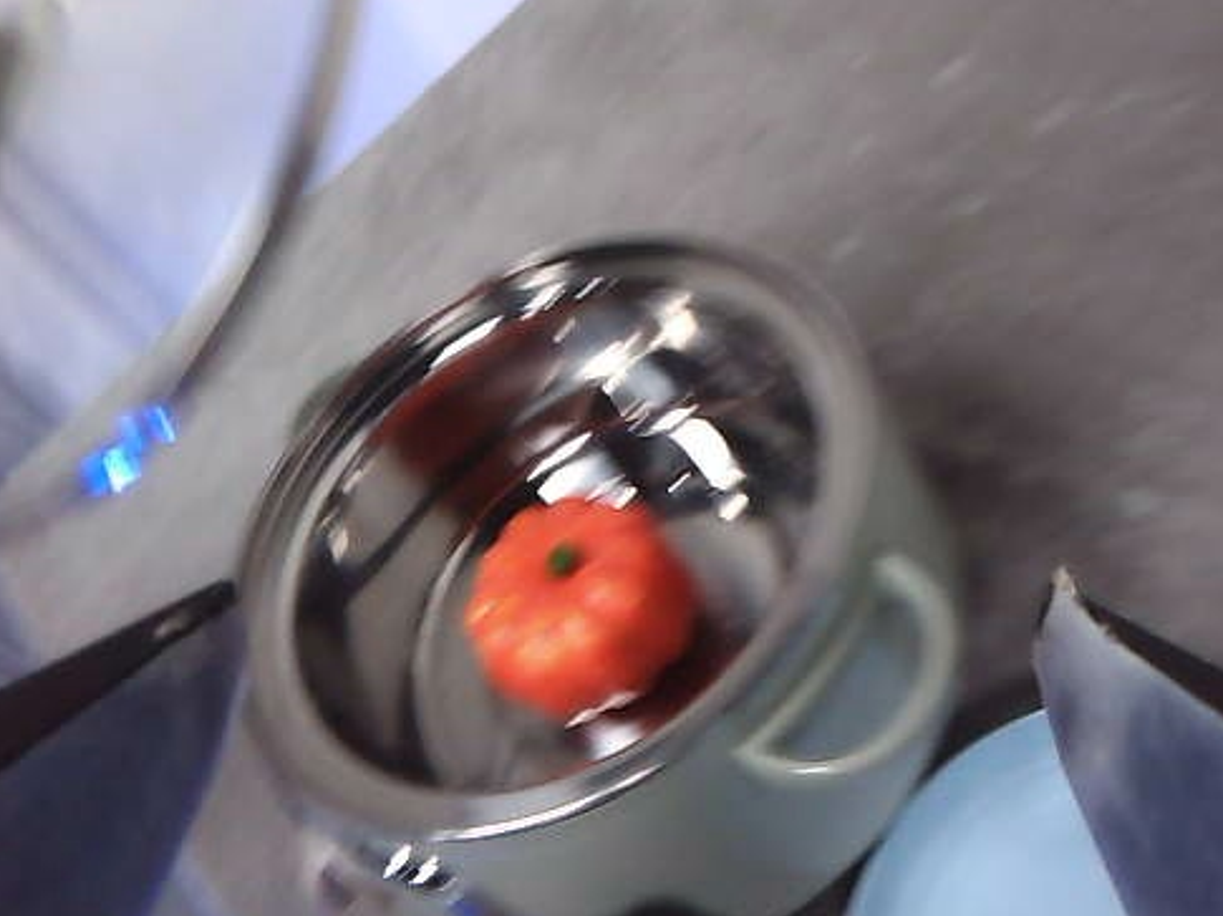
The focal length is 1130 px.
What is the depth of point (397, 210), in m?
0.804
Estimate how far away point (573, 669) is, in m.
0.379
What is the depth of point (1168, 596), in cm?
40.6
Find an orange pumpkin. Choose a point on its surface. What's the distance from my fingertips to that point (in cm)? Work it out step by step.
Where the fingertips would meet: at (644, 612), depth ≈ 13.4 cm
Orange pumpkin: at (576, 606), depth ≈ 38.2 cm
Ahead = object depth - fingertip depth = 38.2 - 13.4 = 24.8 cm
Right of the fingertips ≈ -2.3 cm
Down from the fingertips ≈ 4.6 cm
Distance = √(ahead² + right² + down²) = √(24.8² + (-2.3)² + 4.6²) = 25.3 cm
